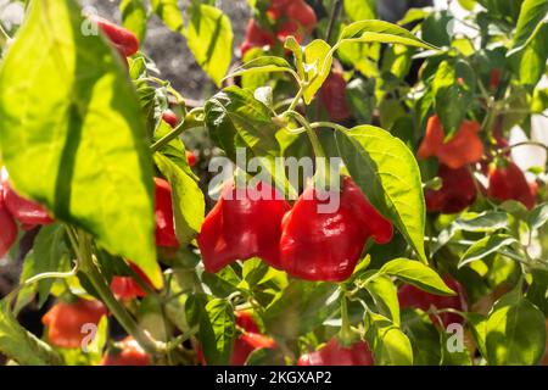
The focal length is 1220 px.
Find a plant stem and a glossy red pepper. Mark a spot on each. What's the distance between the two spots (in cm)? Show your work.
Plant stem: at (111, 297), depth: about 68.0 cm
Glossy red pepper: at (330, 234), depth: about 58.3 cm
Gap across the image: about 12.3 cm
Depth gap = 68.0 - 58.3 = 9.7 cm
Total distance = sqrt(gap across the image^2 + depth gap^2) = sqrt(12.3^2 + 9.7^2) = 15.7 cm
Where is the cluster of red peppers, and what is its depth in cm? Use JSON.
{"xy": [292, 230], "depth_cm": 57.8}
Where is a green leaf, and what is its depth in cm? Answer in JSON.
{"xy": [387, 178], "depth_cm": 55.5}
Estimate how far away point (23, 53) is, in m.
0.363
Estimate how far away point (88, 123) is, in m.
0.361
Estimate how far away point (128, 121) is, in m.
0.355
